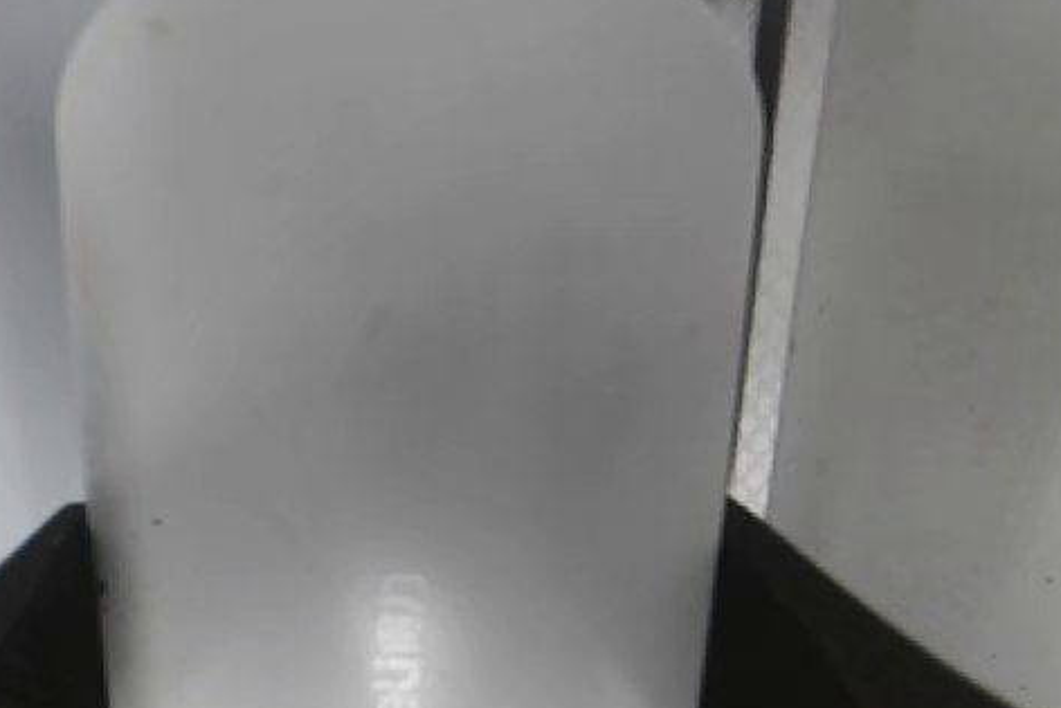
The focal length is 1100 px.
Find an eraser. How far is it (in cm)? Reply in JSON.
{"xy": [403, 293], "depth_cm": 9.8}
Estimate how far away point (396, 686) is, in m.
0.111
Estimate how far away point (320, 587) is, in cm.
10.7
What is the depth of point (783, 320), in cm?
13.5
